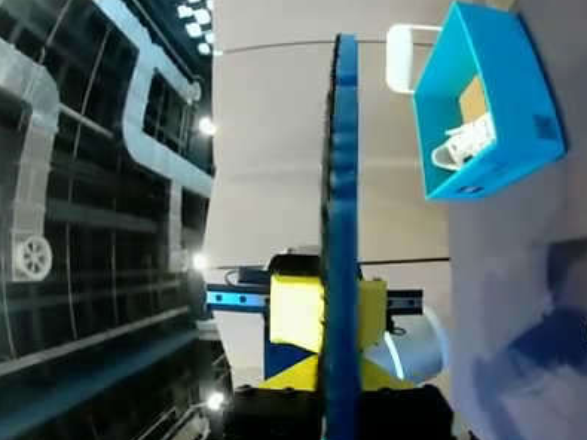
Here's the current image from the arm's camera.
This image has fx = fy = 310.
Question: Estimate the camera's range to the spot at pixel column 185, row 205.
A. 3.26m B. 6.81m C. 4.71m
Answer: B

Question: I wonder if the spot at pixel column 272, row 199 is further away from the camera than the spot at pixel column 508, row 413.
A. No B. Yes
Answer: B

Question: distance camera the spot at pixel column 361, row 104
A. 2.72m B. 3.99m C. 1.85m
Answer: C

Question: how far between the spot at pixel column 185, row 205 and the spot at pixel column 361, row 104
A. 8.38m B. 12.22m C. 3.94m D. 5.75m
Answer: D

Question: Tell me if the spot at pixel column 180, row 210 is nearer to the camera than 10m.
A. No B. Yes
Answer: B

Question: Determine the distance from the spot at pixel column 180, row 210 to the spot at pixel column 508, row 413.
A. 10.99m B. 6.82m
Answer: B

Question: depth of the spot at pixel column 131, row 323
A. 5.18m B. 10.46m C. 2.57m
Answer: A

